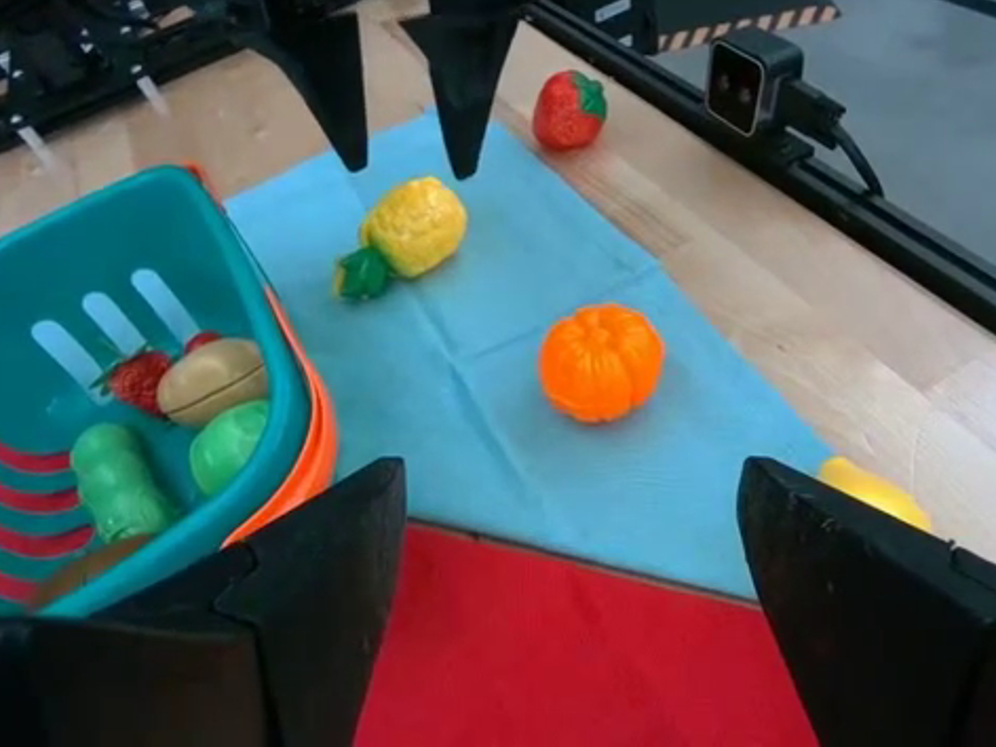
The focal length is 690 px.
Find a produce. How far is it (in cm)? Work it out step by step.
Location: (600, 366)
Endpoints: (539, 362), (661, 362)
Size in the image = 661 - 539 = 122 px
Physical size ≈ 5.0 cm
Distance from the camera = focal length × physical size / size in the image = 690 × 5.0 / 122 = 28.3 cm
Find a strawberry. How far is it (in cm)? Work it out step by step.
Location: (572, 104)
Endpoints: (559, 149), (581, 74)
Size in the image = √((581 - 559)² + (149 - 74)²) = 78 px
Physical size ≈ 4.4 cm
Distance from the camera = focal length × physical size / size in the image = 690 × 4.4 / 78 = 38.9 cm
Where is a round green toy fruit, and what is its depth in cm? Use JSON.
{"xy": [224, 442], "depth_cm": 26.8}
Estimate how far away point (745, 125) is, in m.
0.383
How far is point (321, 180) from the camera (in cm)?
46.5
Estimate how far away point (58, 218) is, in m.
0.322
